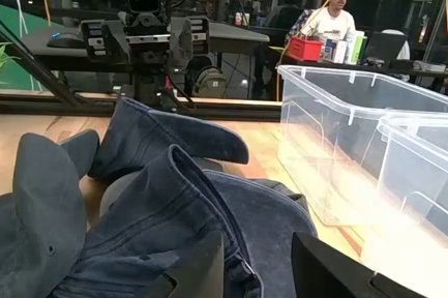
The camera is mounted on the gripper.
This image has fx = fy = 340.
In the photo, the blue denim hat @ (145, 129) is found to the left of the gripper.
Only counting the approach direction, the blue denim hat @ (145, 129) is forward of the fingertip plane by 29 centimeters.
